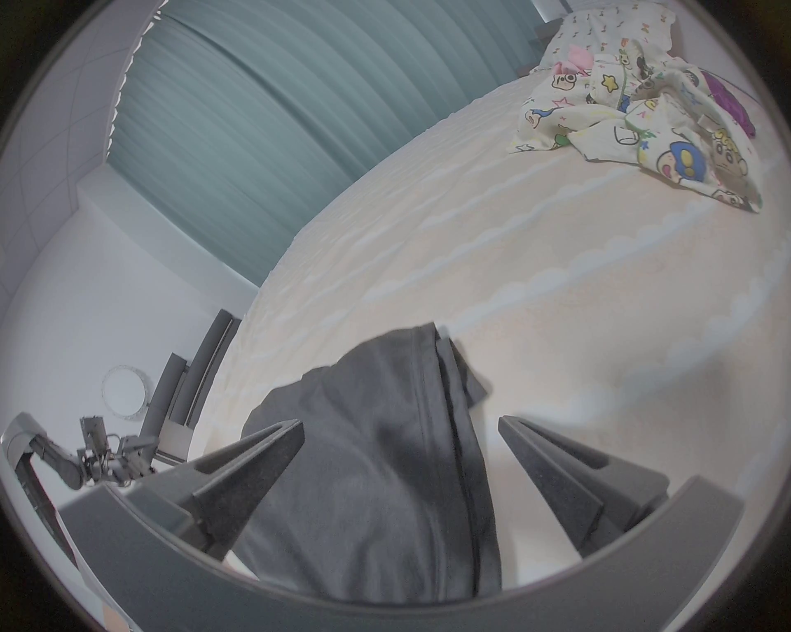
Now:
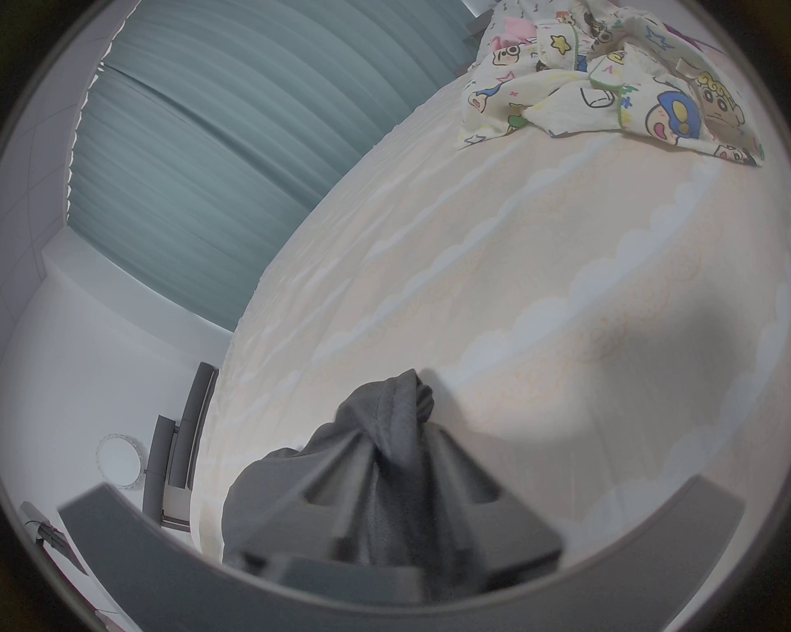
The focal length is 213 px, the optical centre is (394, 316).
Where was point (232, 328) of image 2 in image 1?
[259, 281]
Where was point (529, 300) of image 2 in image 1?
[541, 268]
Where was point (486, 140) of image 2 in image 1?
[534, 150]
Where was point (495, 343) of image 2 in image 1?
[514, 291]
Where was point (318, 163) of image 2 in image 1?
[369, 136]
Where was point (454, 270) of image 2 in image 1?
[492, 244]
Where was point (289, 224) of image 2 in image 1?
[330, 191]
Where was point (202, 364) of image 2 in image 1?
[221, 311]
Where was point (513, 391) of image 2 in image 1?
[522, 320]
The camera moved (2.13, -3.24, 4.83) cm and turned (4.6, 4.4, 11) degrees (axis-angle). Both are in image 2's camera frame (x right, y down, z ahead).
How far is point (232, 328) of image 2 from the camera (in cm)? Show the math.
Match in image 1: (259, 281)
Lens distortion: too large to triangulate
Depth ≈ 202.8 cm
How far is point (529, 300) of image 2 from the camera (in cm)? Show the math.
Match in image 1: (541, 268)
Lens distortion: too large to triangulate
Depth ≈ 8.8 cm
